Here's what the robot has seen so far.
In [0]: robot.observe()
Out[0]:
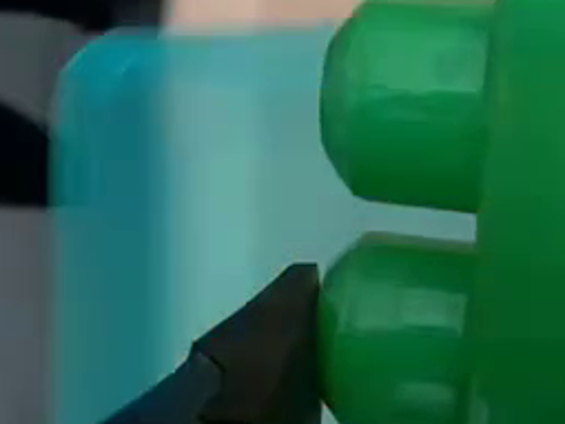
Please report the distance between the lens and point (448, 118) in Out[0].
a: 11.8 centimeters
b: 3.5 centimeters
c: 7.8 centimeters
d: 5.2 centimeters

c: 7.8 centimeters

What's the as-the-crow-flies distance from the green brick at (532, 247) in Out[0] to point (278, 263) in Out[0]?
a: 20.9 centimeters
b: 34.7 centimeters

a: 20.9 centimeters

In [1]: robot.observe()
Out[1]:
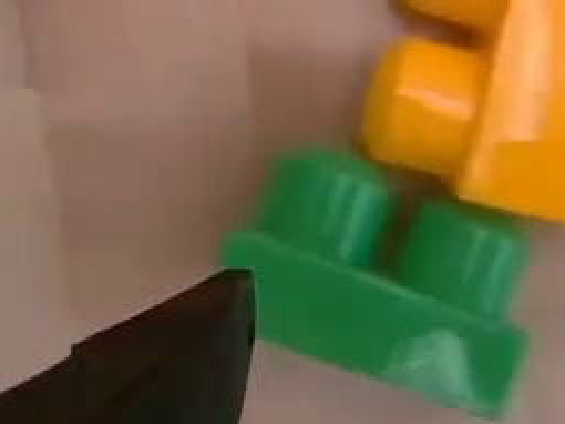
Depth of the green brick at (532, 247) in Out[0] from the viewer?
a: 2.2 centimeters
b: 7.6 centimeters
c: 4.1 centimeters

b: 7.6 centimeters

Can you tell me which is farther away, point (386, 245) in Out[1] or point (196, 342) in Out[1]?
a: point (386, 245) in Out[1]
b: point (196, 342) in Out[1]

a: point (386, 245) in Out[1]

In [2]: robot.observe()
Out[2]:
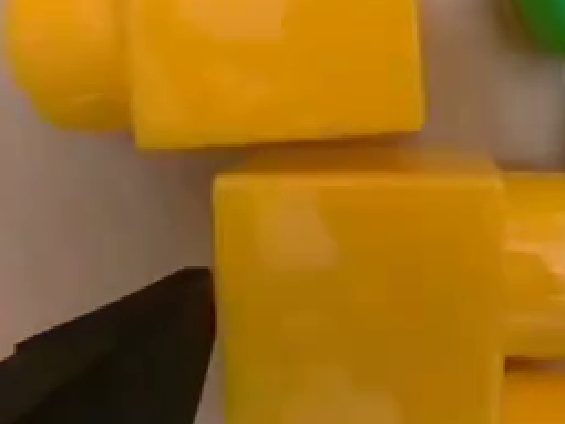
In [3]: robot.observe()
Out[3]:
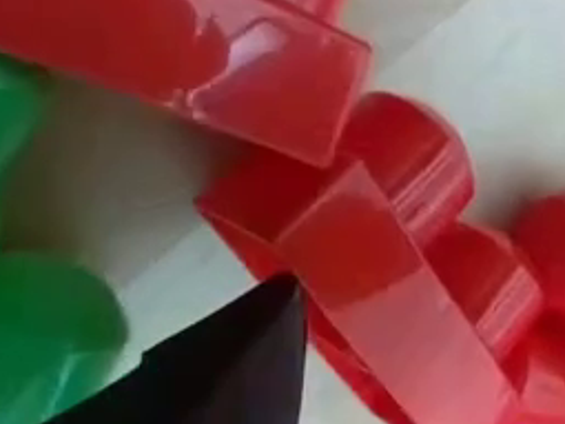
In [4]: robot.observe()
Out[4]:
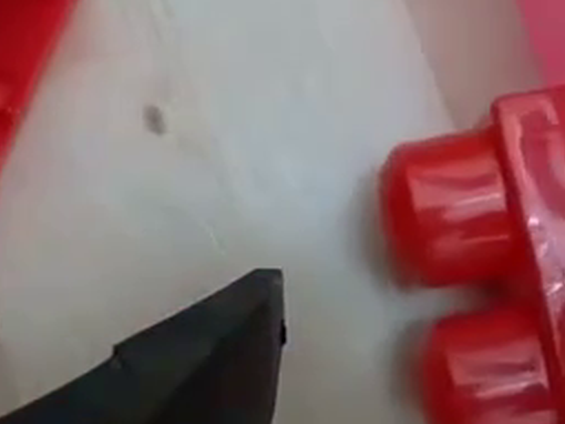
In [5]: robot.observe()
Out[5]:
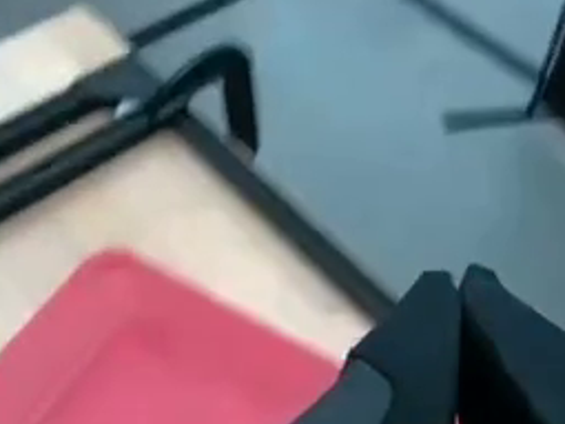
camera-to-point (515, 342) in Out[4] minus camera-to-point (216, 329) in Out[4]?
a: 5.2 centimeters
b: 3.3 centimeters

b: 3.3 centimeters

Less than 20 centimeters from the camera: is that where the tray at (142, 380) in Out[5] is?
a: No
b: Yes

a: No

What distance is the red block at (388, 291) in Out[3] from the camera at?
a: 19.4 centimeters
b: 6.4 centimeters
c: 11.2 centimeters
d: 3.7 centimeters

c: 11.2 centimeters

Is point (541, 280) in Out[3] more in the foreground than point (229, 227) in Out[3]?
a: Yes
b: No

b: No

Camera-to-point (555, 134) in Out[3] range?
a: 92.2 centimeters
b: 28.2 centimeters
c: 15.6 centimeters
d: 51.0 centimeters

c: 15.6 centimeters

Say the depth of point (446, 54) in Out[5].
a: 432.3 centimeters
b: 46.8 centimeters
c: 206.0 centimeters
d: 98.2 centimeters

c: 206.0 centimeters

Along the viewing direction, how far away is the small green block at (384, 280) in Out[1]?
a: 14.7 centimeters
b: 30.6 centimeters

a: 14.7 centimeters

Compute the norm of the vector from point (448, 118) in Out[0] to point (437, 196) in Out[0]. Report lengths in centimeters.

1.1 centimeters.

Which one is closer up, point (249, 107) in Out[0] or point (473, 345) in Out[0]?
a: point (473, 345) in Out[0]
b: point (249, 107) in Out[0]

a: point (473, 345) in Out[0]

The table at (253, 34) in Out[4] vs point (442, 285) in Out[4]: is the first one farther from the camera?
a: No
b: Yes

b: Yes

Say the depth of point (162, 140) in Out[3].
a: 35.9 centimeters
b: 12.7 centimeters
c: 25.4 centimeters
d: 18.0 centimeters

b: 12.7 centimeters

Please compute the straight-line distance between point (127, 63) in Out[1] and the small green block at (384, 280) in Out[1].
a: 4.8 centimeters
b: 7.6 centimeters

b: 7.6 centimeters

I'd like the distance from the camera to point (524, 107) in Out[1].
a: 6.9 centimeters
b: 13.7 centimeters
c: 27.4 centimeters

b: 13.7 centimeters

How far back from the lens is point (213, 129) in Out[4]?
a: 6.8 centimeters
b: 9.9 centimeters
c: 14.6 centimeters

c: 14.6 centimeters

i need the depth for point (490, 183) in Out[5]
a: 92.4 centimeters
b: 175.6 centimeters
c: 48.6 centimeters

b: 175.6 centimeters

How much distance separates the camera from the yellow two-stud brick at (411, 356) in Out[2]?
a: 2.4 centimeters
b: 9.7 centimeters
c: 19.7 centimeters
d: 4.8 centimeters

b: 9.7 centimeters

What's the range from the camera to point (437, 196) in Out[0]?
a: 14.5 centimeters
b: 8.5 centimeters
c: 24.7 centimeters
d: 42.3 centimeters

b: 8.5 centimeters

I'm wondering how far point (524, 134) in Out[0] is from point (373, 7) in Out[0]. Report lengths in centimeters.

2.4 centimeters.

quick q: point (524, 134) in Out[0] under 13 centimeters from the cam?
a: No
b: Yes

b: Yes

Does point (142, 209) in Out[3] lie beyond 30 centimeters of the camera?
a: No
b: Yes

a: No

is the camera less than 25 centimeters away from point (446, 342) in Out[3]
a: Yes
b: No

a: Yes

